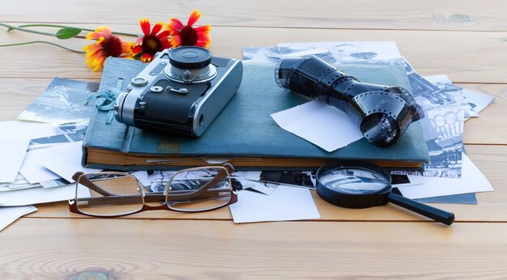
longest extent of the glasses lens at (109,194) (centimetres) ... 5.3
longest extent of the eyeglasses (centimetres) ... 13.2
